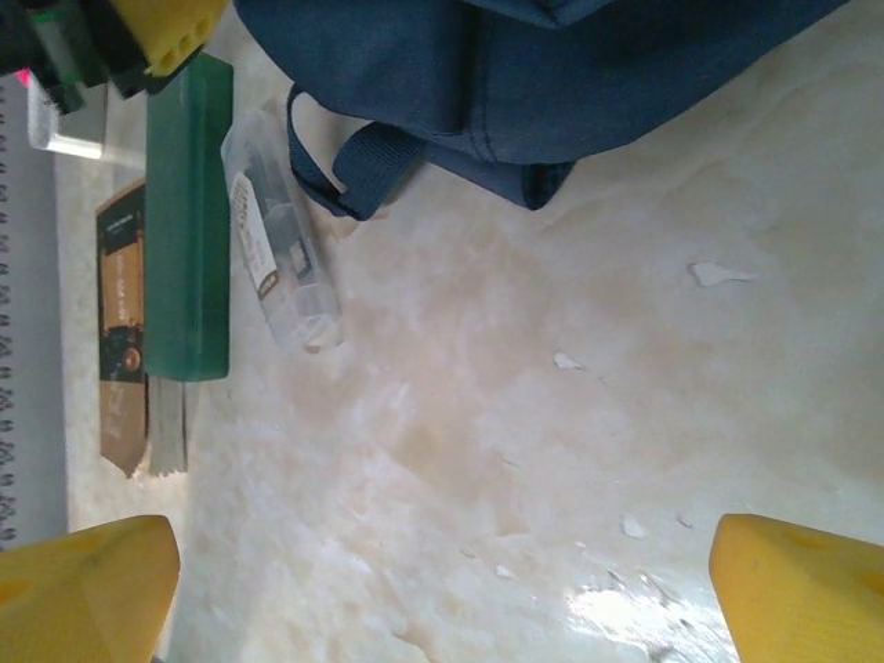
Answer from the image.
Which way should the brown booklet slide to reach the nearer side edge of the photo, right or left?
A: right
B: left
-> B
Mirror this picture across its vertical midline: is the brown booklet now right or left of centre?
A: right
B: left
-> A
